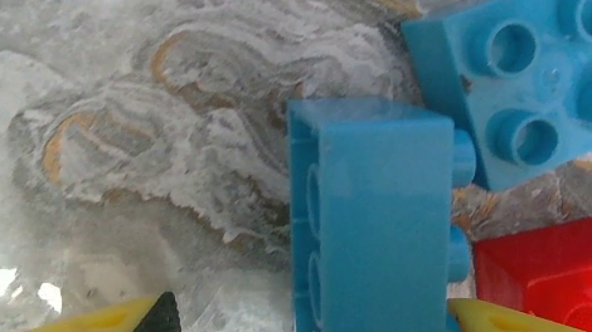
If the light blue lego seen at <378, 164> and the red lego seen at <588, 274> got mixed up and traded places, where would the light blue lego seen at <378, 164> sit relative to the red lego seen at <588, 274> afterward, right or left?
Answer:
Right
If this image were projected onto a see-through screen, is the red lego seen at <588, 274> on the left or right for viewers behind the screen?
Answer:
Left
Which of the red lego seen at <588, 274> or the light blue lego seen at <378, 164> leaves more empty space between itself and the bottom of the image?
Answer:
The light blue lego
